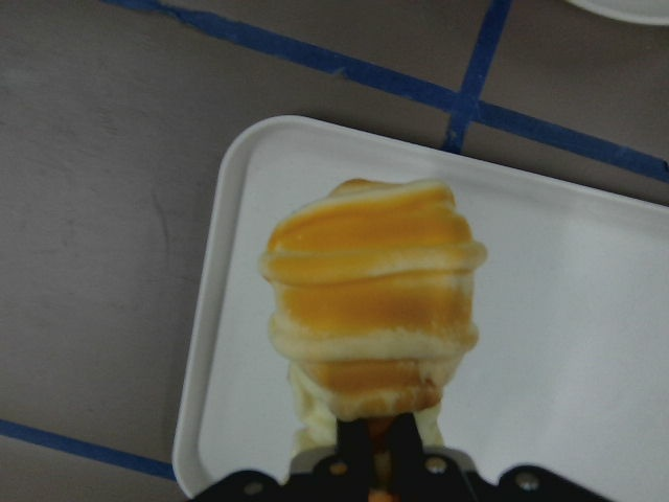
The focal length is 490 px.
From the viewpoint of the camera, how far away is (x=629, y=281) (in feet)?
0.81

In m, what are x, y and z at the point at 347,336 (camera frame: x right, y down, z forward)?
(0.003, 0.024, 0.136)

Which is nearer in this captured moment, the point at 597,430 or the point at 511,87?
the point at 511,87

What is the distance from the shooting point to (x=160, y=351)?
261mm

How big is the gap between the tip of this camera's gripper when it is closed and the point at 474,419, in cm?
13.0

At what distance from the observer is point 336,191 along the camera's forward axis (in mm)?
154

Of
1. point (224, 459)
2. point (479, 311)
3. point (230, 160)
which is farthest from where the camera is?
point (224, 459)

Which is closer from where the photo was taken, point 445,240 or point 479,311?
point 445,240

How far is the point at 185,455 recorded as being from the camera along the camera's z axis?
0.27 meters

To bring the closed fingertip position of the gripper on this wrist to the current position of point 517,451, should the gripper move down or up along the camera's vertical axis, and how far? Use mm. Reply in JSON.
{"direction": "down", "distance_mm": 55}

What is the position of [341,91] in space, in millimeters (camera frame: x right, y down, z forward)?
(2, -75, 230)

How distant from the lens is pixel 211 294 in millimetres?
247

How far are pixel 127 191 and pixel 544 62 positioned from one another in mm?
210

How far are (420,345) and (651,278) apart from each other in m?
0.18

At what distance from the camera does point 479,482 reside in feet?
0.37

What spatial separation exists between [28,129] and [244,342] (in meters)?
0.15

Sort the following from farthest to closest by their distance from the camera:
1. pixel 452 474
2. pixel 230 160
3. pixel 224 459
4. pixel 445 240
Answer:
pixel 224 459 → pixel 230 160 → pixel 445 240 → pixel 452 474

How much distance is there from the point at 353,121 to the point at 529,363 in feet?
0.51

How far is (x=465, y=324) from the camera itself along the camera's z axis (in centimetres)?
14.8

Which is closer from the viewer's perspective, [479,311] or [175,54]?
[175,54]

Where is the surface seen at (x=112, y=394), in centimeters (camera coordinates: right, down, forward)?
(-12.3, 7.9, 26.7)

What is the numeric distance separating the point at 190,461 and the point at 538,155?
0.802 ft

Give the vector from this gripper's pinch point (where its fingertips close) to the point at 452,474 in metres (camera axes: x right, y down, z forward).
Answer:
(0.014, -0.007, -0.050)

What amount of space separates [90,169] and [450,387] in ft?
0.71

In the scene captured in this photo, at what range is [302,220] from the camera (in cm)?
14.5

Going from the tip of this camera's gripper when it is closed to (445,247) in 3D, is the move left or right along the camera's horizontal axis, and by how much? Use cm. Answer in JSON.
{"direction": "right", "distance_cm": 2.0}

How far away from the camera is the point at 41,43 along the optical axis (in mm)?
225
